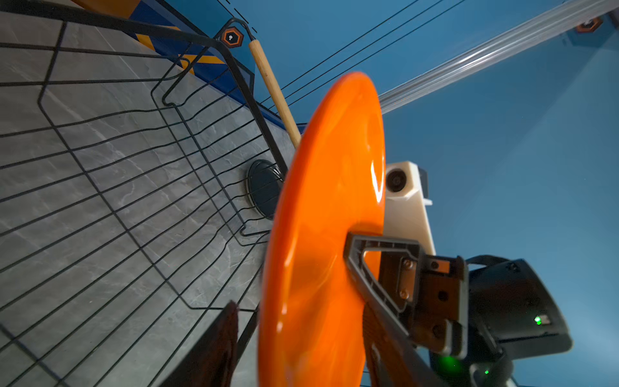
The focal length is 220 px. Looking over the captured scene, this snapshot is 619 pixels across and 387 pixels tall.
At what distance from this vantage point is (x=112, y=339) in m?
0.253

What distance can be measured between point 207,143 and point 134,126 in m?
0.128

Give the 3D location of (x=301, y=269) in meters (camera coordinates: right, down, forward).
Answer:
(0.000, 0.031, 0.092)

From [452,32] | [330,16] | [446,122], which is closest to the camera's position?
[330,16]

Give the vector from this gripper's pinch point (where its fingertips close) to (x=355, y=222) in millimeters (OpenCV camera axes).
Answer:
(36, -32, 45)

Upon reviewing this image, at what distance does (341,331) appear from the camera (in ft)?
0.420

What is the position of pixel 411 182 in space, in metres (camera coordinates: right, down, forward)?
(0.098, -0.007, 0.193)

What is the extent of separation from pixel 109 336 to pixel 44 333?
0.183ft

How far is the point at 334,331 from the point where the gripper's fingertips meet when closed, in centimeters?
4.0

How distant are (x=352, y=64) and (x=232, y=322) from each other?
61.7cm

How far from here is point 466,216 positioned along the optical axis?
1.936 feet

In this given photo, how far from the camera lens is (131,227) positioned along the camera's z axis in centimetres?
29.6

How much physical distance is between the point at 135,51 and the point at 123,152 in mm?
180

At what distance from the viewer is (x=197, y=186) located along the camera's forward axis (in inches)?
15.71

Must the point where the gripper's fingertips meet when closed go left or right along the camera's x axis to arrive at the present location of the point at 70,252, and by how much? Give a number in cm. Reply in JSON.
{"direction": "left", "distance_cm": 25.7}

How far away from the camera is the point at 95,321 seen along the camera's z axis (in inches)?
9.63

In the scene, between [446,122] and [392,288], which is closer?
[392,288]

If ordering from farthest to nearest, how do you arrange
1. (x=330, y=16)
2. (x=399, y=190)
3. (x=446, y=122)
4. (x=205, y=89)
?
(x=446, y=122)
(x=205, y=89)
(x=330, y=16)
(x=399, y=190)

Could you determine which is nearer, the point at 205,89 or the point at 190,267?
the point at 190,267

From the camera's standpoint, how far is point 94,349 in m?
0.237

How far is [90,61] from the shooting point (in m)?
0.307

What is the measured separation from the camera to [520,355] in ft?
0.587

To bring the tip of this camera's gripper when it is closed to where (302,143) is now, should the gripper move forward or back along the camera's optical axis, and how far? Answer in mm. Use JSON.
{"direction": "back", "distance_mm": 19}

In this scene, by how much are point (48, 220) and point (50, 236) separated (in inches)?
0.68

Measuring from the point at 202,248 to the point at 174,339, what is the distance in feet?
0.406

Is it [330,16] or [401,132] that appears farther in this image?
[401,132]

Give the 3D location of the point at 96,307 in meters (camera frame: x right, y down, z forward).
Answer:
(-0.235, 0.126, 0.248)
